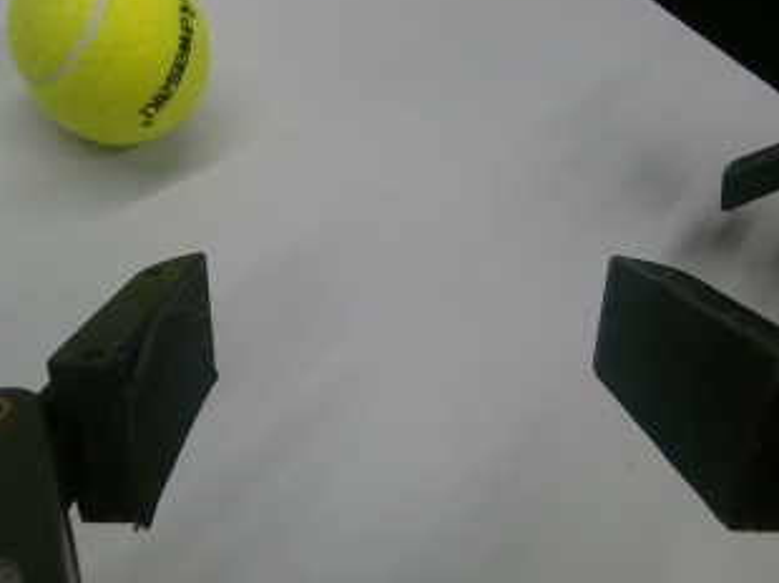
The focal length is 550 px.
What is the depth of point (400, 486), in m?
0.181
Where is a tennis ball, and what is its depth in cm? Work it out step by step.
Location: (106, 36)
Edges: (16, 62), (207, 62)
Apparent size = 207 − 16 = 191 px
Actual size ≈ 6.0 cm
Depth = focal length × actual size ÷ apparent size = 550 × 6.0 ÷ 191 = 17.3 cm
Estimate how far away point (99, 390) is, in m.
0.065
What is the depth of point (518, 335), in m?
0.227
